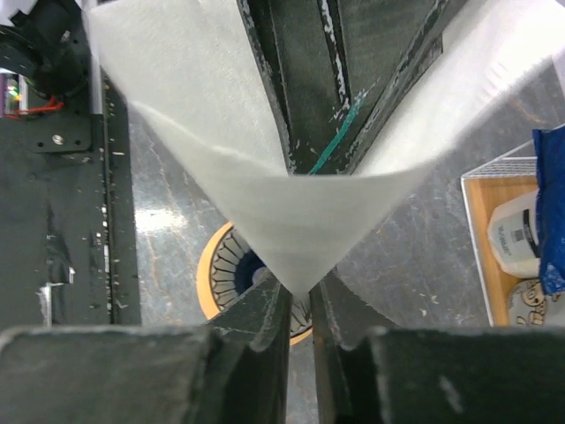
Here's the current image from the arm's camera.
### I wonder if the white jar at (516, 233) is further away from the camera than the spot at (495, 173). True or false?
false

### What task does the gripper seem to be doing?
Placing a paper filter into a dripper

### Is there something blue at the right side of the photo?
Yes, a blue packet

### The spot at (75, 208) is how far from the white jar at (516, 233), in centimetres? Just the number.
54.6

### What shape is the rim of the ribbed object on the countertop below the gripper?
Its rim is round, like a circle.

